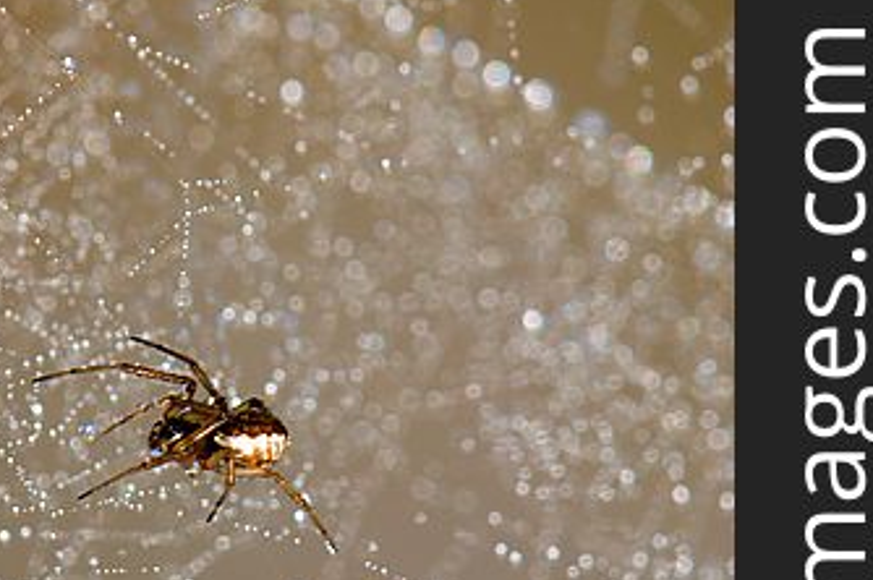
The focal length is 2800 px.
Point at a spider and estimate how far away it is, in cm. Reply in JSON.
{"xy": [202, 429], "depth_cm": 10.1}
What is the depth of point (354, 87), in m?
0.12
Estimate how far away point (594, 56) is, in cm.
12.5
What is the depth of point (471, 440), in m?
0.12
